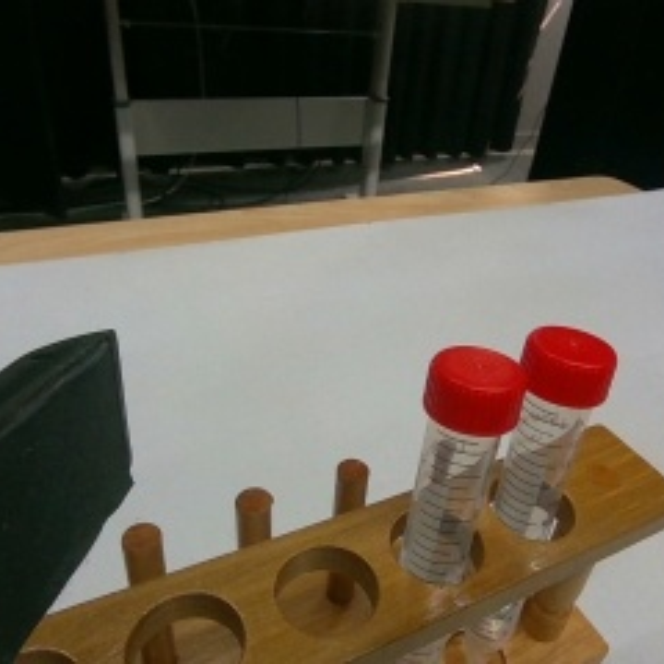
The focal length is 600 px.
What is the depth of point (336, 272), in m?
0.432
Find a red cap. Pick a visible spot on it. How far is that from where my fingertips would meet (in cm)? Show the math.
Where the fingertips would meet: pixel (414, 373), depth ≈ 11.4 cm
Red cap: pixel (474, 391), depth ≈ 12.0 cm
Forward = object depth - fingertip depth = 12.0 - 11.4 = 0.6 cm
Right of the fingertips ≈ 1.3 cm
Down from the fingertips ≈ 0.4 cm
Total distance = sqrt(forward^2 + right^2 + down^2) = sqrt(0.6^2 + 1.3^2 + 0.4^2) = 1.5 cm
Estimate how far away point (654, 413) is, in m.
0.335
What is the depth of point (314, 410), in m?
0.309
